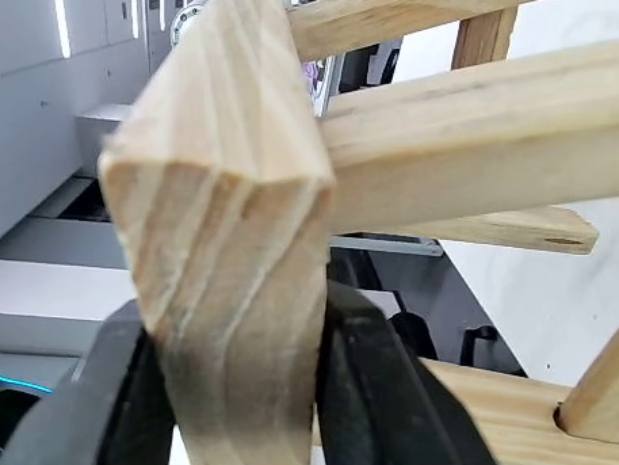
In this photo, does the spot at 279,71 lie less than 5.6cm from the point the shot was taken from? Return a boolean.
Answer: False
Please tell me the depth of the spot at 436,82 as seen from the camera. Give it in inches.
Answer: 3.7in.
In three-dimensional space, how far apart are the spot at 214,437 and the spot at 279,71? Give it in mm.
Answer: 75mm.
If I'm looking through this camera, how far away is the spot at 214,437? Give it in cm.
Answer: 8.1cm.
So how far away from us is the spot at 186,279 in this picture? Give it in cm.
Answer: 6.2cm.
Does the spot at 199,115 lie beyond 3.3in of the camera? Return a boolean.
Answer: False
